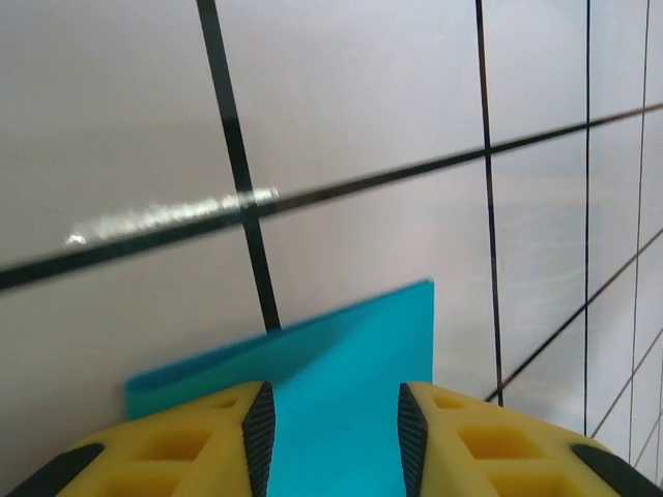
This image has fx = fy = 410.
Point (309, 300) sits 10 cm from the camera.
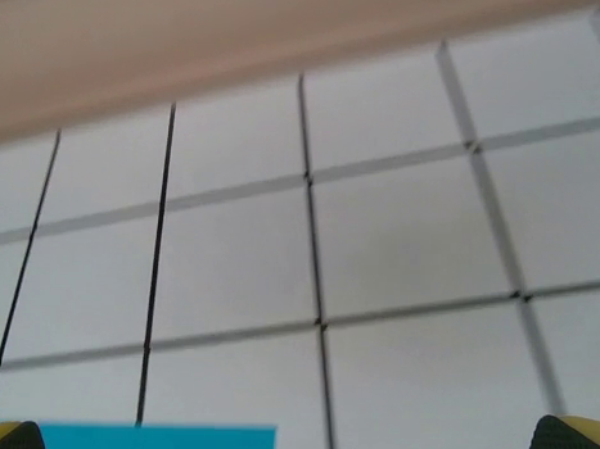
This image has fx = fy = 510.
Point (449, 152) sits 31 cm from the camera.
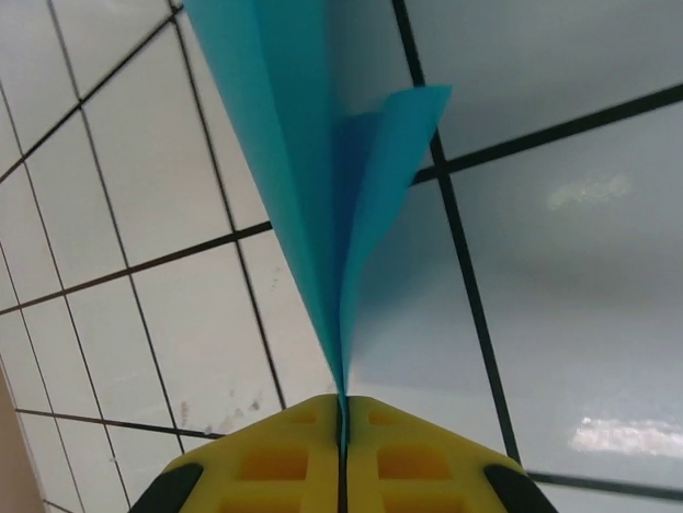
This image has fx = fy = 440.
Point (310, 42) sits 14 cm from the camera.
